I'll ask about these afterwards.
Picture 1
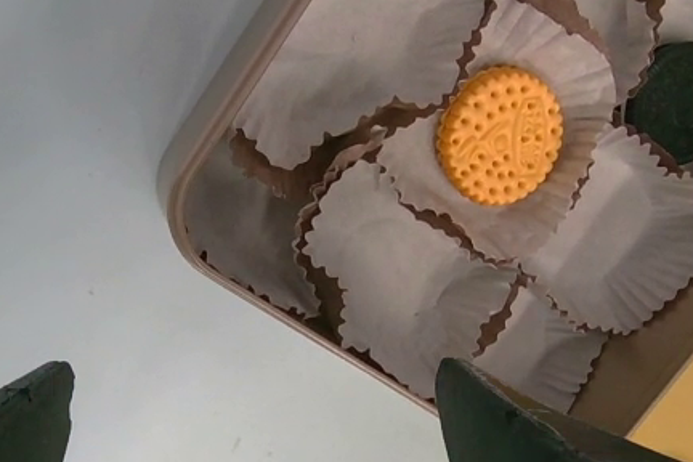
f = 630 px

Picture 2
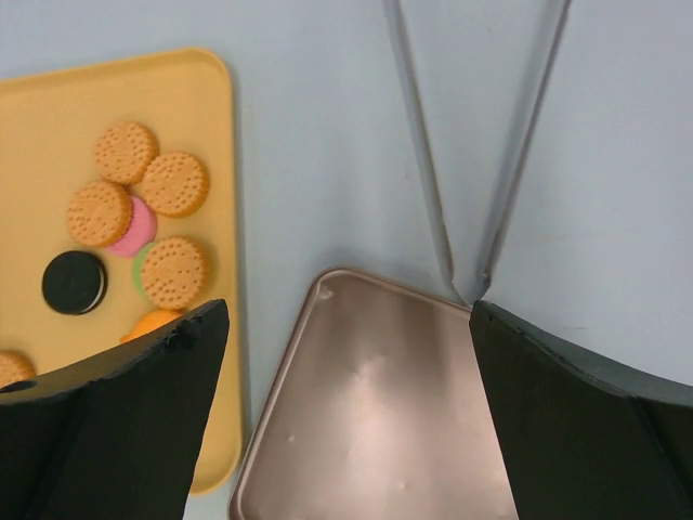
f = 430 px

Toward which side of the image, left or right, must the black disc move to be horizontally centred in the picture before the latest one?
left
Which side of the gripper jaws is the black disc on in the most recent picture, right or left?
left
